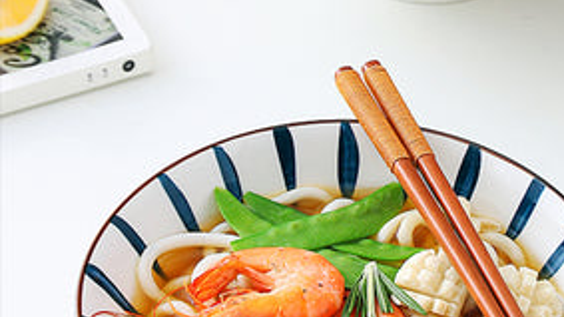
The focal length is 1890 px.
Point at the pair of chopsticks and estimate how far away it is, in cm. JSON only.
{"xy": [463, 248], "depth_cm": 74.8}
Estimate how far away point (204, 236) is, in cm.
78.4
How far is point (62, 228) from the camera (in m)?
0.854
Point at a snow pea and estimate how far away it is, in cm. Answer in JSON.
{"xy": [313, 224], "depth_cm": 78.8}
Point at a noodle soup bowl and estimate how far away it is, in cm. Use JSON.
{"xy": [345, 176], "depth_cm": 81.5}
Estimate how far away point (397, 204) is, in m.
0.804
